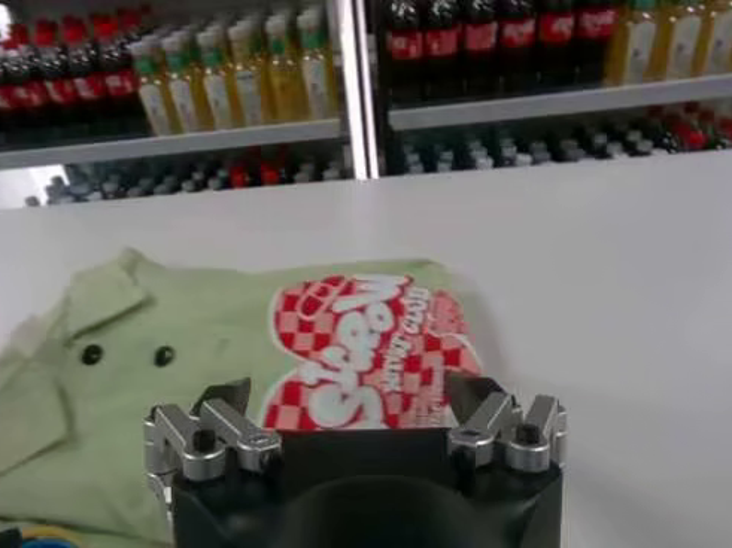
Q: Say the depth of pixel (324, 128). In cm, please.
A: 102.7 centimeters.
Q: What's the depth of pixel (634, 437) in this frame? In cm, please.
A: About 24.2 centimeters from the camera.
Q: Report the depth value at pixel (133, 207). In cm, please.
A: 53.4 centimeters, roughly.
Q: From where this photo was taken, how far away is pixel (333, 45)? In cm, please.
A: I'd estimate 87.9 centimeters.
Q: What's the z-distance of pixel (9, 496) from the camera? In cm, please.
A: That's 23.0 centimeters.
Q: Pixel (646, 441) — depth? In cm, please.
A: Estimated at 24.0 centimeters.
Q: Find the depth of pixel (266, 173). In cm, please.
A: Its depth is about 113.4 centimeters.
